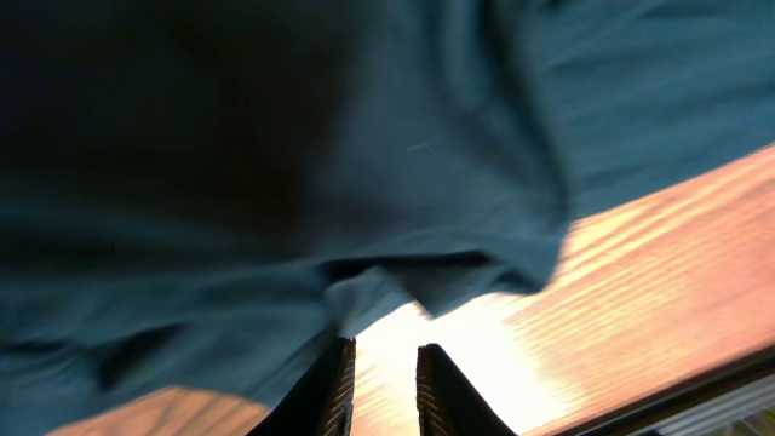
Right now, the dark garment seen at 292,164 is 72 millimeters from the gripper tips.
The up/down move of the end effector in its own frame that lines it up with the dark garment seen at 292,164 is 30 millimeters up.
